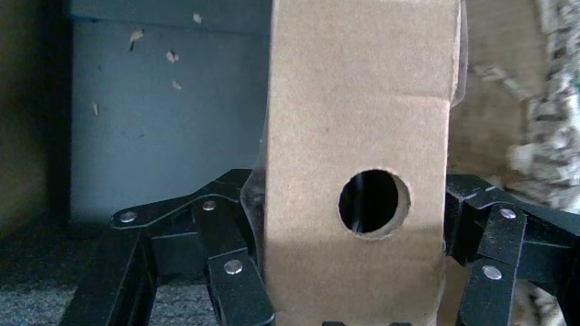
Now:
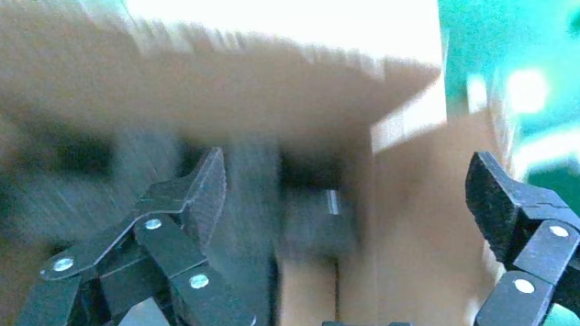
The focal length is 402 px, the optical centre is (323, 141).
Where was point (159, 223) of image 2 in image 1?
on the gripper
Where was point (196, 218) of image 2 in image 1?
on the gripper
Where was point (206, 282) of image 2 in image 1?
on the gripper
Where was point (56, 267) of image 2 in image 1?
on the gripper
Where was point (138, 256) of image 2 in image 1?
on the gripper
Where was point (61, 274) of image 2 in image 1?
on the gripper
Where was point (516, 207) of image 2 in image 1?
on the gripper
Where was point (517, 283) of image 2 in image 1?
on the gripper
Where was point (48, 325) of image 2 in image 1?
on the gripper
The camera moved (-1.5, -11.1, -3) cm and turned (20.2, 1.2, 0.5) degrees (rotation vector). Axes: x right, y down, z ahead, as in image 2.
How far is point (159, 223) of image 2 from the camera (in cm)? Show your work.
In image 1: it moves with the camera, so can't triangulate
Estimated depth ≈ 10.3 cm
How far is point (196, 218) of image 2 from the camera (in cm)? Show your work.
In image 1: it moves with the camera, so can't triangulate
Estimated depth ≈ 11.8 cm
